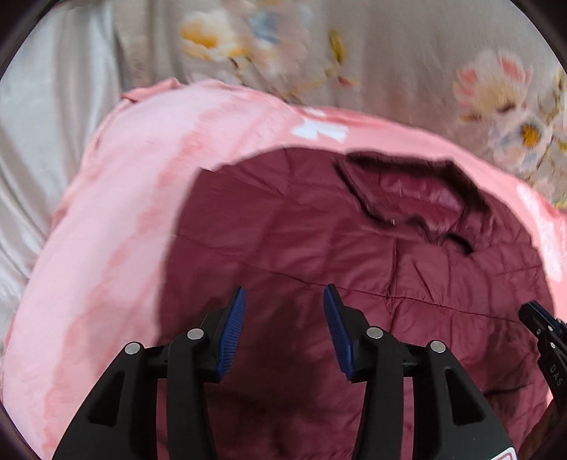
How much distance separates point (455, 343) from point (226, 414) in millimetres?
205

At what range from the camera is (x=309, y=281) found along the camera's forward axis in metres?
0.181

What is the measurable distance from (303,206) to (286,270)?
0.248 feet

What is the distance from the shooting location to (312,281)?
0.591 ft

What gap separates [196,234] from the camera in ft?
0.626

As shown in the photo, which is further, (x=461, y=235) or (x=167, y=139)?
(x=167, y=139)

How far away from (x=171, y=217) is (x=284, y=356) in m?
0.202

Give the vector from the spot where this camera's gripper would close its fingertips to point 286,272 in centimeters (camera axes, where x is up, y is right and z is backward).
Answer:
(0.5, 0.2, -5.5)

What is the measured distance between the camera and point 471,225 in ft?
0.712

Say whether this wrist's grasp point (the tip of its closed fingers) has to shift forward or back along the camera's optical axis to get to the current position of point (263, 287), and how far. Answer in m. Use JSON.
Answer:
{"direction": "forward", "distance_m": 0.046}

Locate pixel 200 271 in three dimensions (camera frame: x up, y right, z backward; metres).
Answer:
(-0.029, -0.071, -0.174)

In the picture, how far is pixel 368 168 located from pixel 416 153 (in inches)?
5.54

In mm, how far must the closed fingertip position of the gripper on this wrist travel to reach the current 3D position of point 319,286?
56

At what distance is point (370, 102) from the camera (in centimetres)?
35.1

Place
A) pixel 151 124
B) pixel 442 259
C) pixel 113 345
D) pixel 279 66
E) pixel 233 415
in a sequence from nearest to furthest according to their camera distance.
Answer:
1. pixel 233 415
2. pixel 113 345
3. pixel 442 259
4. pixel 151 124
5. pixel 279 66

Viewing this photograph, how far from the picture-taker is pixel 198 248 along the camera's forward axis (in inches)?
7.24

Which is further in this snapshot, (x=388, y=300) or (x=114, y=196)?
(x=114, y=196)

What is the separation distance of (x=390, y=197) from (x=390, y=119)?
0.243m

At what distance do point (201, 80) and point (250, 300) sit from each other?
48.7 cm

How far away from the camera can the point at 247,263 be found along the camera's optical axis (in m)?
0.187

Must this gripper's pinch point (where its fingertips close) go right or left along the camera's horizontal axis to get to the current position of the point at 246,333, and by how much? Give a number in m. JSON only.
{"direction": "left", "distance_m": 0.028}

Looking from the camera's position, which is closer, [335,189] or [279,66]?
[335,189]

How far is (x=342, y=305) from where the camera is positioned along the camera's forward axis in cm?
9.7

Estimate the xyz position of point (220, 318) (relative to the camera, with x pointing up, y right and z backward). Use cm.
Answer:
(-3.5, -2.8, -8.7)

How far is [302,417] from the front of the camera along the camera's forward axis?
0.114m

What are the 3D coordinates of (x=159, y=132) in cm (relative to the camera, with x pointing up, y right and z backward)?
(16.1, -19.2, -27.0)

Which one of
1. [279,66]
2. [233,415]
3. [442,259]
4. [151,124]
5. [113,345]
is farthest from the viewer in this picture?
[279,66]
